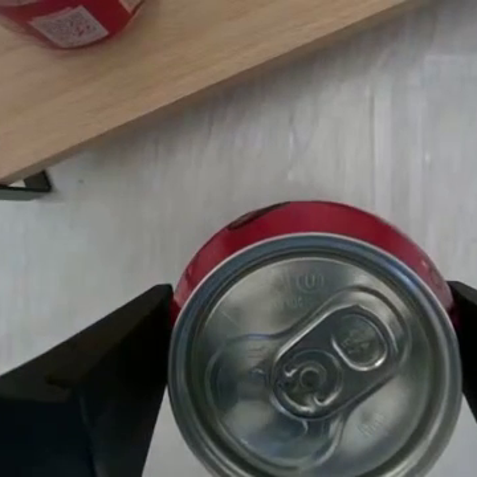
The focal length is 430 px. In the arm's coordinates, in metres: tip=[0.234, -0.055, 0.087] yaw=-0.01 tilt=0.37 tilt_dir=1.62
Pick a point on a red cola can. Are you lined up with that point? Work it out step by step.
Red cola can: pixel (314, 359)
Where the gripper would land: (307, 310)
Gap right in the picture ≈ 0.000 m
Gap up in the picture ≈ -0.006 m
Picture right, in the arm's axes = (cos(yaw), sin(yaw)) = (cos(-0.01), sin(-0.01)) = (1.000, -0.010)
Picture up, in the arm's axes = (-sin(yaw), cos(yaw)) = (0.010, 1.000)
Move = gap right * picture right + gap up * picture up = 0.000 * (1.000, -0.010) + (-0.006) * (0.010, 1.000) = (0.000, -0.006) m
New position = tip + move = (0.234, -0.055) + (0.000, -0.006) = (0.234, -0.061) m
Length of the move = sqrt(0.000^2 + (-0.006)^2) = 0.006 m
Lined up (within 0.02 m)? 0.006 < 0.02, so yes
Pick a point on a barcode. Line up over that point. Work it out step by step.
Barcode: pixel (70, 27)
Where the gripper would land: (307, 310)
Gap right in the picture ≈ -0.069 m
Gap up in the picture ≈ 0.079 m
Picture right, in the arm's axes = (cos(yaw), sin(yaw)) = (cos(-0.01), sin(-0.01)) = (1.000, -0.010)
Picture up, in the arm's axes = (-sin(yaw), cos(yaw)) = (0.010, 1.000)
Move = gap right * picture right + gap up * picture up = -0.069 * (1.000, -0.010) + 0.079 * (0.010, 1.000) = (-0.068, 0.080) m
New position = tip + move = (0.234, -0.055) + (-0.068, 0.080) = (0.166, 0.025) m
Length of the move = sqrt((-0.068)^2 + 0.080^2) = 0.105 m
Lined up before moving (within 0.02 m)? 0.105 >= 0.02, so no
